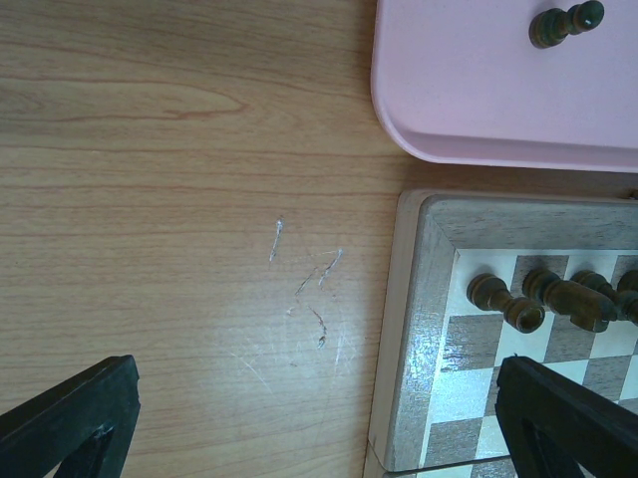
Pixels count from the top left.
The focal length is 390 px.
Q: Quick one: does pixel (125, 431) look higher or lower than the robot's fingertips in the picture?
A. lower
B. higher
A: A
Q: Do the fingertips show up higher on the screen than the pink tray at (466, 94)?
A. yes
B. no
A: B
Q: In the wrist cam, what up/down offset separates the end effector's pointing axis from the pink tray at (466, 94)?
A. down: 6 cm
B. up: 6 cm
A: B
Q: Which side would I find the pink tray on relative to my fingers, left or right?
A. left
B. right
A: B
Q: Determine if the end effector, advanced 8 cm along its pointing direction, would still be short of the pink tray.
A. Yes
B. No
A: A
